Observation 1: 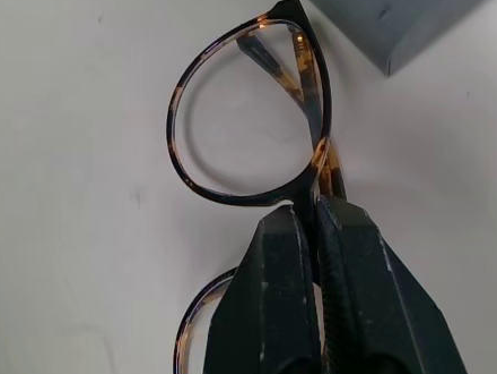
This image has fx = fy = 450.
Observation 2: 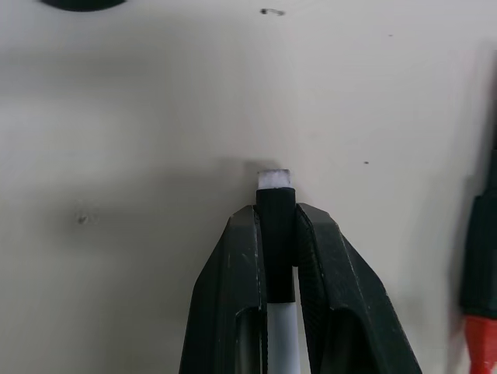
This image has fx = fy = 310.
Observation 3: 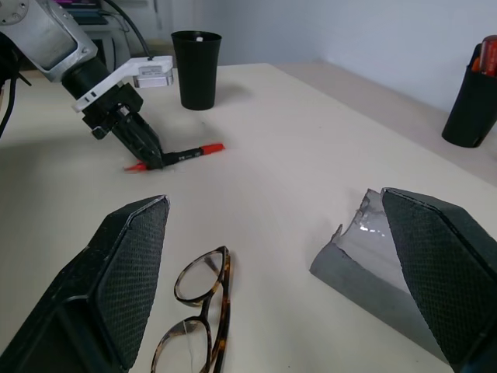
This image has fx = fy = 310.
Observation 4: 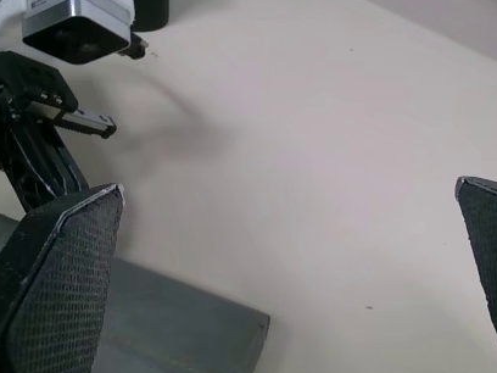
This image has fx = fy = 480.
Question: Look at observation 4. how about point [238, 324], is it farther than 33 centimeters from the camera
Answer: No

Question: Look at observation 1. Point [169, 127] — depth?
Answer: 12.8 centimeters or so.

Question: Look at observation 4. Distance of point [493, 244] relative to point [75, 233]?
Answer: Best guess: 7.3 centimeters.

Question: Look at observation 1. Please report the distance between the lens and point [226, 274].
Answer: The camera is 11.6 centimeters from point [226, 274].

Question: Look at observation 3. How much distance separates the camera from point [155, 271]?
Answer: About 8.7 centimeters.

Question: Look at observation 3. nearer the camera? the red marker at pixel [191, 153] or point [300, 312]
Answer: Point [300, 312], by the look of it.

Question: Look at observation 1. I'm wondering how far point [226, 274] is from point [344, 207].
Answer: I get 4.3 centimeters.

